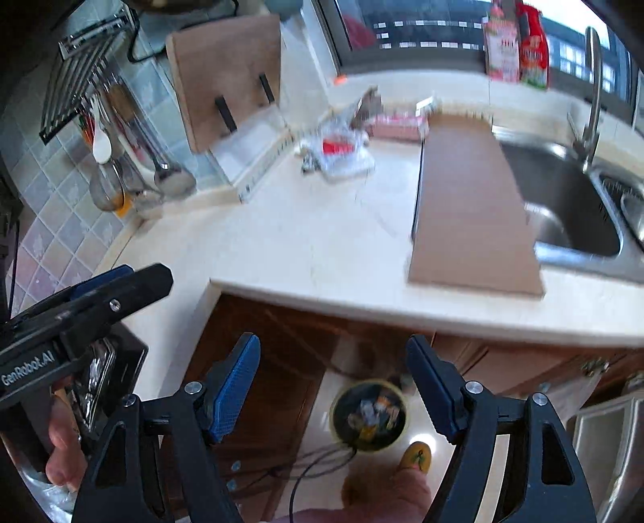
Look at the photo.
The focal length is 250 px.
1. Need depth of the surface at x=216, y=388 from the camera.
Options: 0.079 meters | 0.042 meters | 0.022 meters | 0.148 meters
0.079 meters
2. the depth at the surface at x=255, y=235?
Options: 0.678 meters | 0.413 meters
0.413 meters
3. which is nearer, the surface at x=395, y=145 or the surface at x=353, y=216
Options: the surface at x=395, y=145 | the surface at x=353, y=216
the surface at x=353, y=216
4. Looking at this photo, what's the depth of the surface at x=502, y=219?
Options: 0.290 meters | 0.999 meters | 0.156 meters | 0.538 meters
0.290 meters
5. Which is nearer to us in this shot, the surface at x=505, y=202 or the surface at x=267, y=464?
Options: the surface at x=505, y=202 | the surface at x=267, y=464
the surface at x=505, y=202
